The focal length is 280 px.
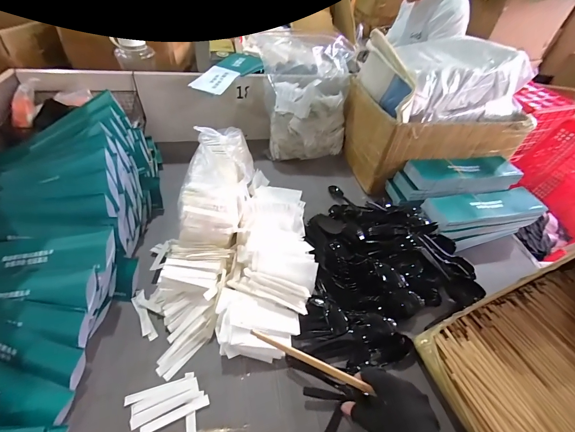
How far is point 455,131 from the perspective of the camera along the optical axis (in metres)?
0.665

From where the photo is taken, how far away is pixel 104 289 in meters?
0.474

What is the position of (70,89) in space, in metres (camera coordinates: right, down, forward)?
(-0.524, -0.305, 0.680)

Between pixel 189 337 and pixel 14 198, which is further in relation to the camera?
pixel 14 198

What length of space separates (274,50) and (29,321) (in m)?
1.325

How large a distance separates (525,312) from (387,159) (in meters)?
0.404

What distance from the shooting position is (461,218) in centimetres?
61.5

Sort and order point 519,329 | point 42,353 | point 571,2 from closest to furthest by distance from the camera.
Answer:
point 42,353, point 519,329, point 571,2

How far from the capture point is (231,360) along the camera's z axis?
17.85 inches

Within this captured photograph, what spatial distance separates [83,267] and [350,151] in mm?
701

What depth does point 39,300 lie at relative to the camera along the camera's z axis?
1.421 feet

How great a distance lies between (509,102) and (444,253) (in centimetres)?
49.8

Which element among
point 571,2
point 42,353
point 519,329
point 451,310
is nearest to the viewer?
point 42,353

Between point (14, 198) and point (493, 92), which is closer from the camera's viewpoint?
point (14, 198)

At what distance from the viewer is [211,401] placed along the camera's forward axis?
40.9cm

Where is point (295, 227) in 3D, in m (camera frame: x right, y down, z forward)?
(0.018, 0.025, 0.605)

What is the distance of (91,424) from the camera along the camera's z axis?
0.382m

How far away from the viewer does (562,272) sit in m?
0.558

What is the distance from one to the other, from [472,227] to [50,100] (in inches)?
39.69

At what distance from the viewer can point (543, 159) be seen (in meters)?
1.560

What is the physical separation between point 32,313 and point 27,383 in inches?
3.74

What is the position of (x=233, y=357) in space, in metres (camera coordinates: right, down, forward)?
(-0.084, 0.218, 0.436)

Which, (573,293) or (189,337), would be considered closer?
(189,337)
